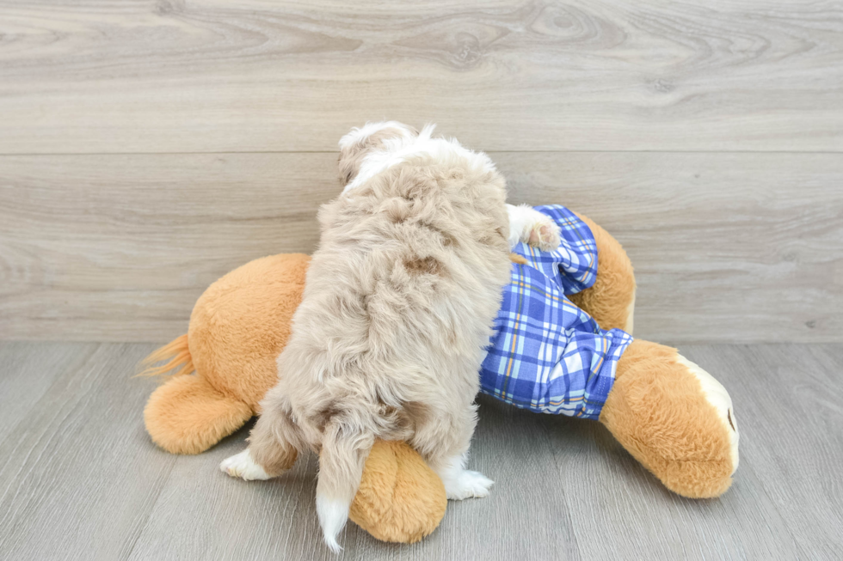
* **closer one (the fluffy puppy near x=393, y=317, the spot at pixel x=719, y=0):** fluffy puppy near x=393, y=317
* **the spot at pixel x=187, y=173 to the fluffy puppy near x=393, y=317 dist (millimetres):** 300
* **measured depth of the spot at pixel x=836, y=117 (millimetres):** 594
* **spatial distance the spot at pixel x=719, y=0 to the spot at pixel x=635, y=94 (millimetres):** 96
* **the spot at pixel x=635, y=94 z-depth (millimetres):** 585
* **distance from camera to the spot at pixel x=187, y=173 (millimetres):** 623
